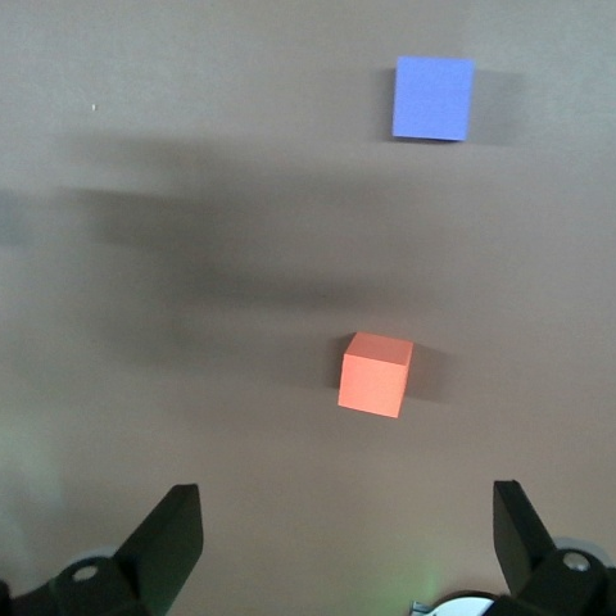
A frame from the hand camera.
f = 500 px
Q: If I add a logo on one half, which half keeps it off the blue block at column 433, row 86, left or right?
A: Left.
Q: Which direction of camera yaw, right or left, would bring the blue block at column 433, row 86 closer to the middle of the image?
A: Right.
